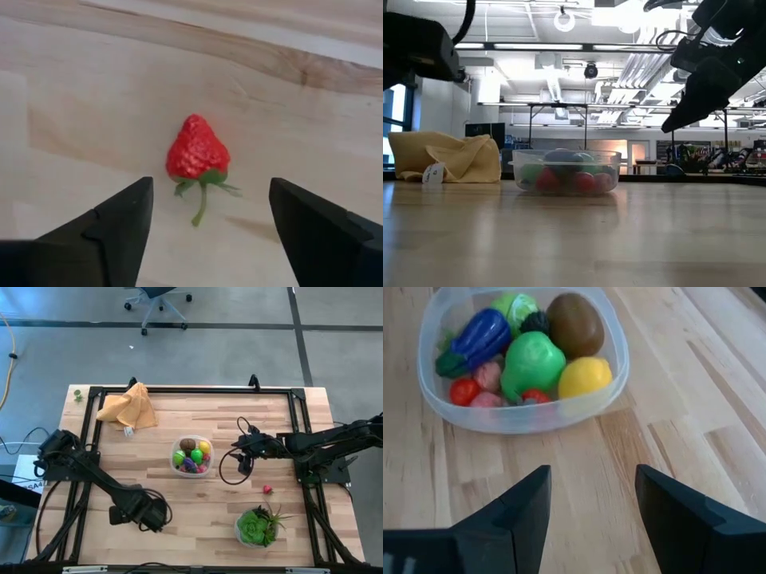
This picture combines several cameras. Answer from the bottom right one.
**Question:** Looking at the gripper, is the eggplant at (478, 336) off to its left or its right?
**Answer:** Left

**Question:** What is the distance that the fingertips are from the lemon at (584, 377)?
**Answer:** Around 11 centimetres

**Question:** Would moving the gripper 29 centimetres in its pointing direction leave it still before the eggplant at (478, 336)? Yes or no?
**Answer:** No

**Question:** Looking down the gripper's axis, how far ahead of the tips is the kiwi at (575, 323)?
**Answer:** Around 15 centimetres

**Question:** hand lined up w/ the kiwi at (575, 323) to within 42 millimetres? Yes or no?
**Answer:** No

